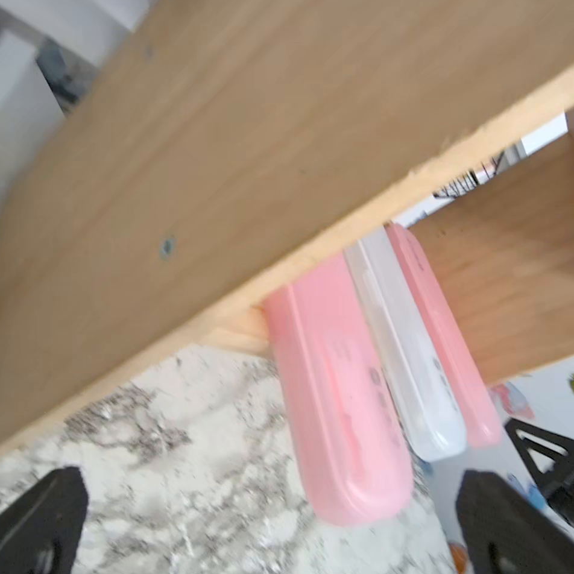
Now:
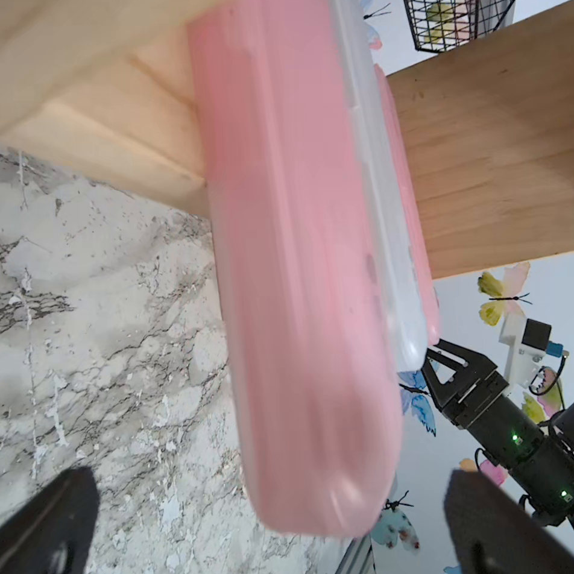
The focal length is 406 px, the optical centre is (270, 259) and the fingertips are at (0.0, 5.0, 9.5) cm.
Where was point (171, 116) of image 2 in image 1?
[250, 318]
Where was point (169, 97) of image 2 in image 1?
[251, 309]
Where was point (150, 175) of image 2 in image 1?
[242, 343]
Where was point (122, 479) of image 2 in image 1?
out of view
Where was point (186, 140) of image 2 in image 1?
[260, 324]
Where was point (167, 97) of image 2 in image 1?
[248, 311]
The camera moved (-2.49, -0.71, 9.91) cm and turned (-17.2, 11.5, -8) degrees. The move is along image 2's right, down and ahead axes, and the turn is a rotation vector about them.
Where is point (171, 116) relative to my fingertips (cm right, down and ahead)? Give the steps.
Match in image 1: (250, 318)
Lens distortion: small, but non-square pixels can throw off triangulation
Estimated depth ≈ 8.0 cm
Right of the camera = (x - centre x) × depth / focal length = (171 - 270) × 8.0 / 406 = -2.0 cm
Down from the camera = (y - centre y) × depth / focal length = (116 - 259) × 8.0 / 406 = -2.8 cm
Offset = (right, down, depth) - fingertips = (-2.0, -2.8, 8.0) - (0.0, 5.0, 9.5) = (-2.0, -7.8, -1.5) cm
Would closing now pinch that exact spot? no
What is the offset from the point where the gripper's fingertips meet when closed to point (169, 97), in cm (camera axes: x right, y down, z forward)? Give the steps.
Match in image 1: (251, 309)
Lens distortion: small, but non-square pixels can throw off triangulation
Estimated depth ≈ 8.1 cm
Right of the camera ≈ -2.0 cm
Down from the camera ≈ -3.0 cm
Offset = (right, down, depth) - fingertips = (-2.0, -3.0, 8.1) - (0.0, 5.0, 9.5) = (-2.0, -8.0, -1.4) cm
Would closing now pinch that exact spot? no
